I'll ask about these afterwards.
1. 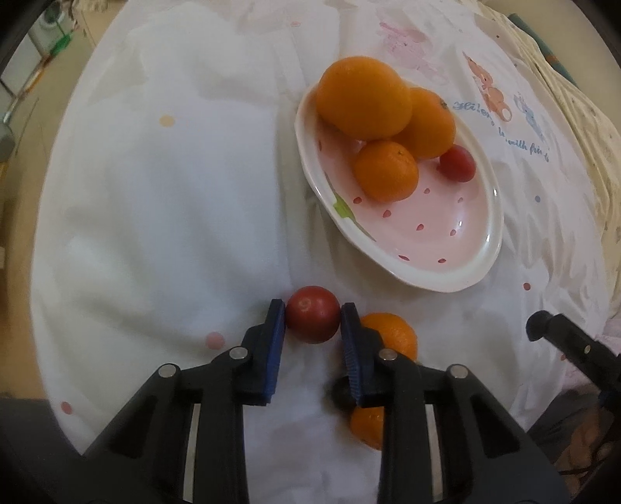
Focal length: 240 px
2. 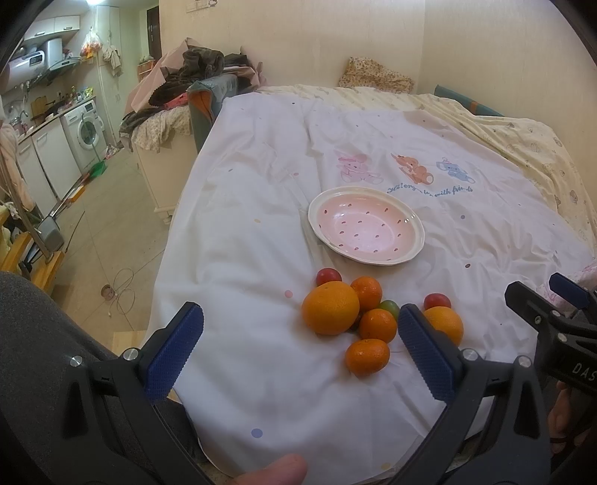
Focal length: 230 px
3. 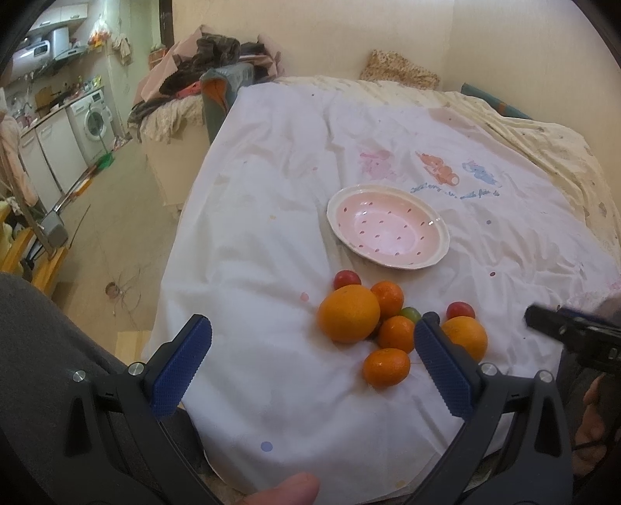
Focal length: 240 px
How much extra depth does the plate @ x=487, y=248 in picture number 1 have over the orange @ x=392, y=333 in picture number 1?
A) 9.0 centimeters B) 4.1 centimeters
B
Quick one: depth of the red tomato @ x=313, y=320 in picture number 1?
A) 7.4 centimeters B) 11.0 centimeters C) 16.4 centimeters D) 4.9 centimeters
B
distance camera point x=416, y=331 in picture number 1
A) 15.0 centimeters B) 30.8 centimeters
A
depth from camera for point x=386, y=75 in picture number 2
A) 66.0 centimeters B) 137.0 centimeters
B
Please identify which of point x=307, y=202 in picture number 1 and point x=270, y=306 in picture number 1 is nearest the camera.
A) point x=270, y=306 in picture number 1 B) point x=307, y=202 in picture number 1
A
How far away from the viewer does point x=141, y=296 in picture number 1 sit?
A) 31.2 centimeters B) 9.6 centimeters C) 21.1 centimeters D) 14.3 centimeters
B
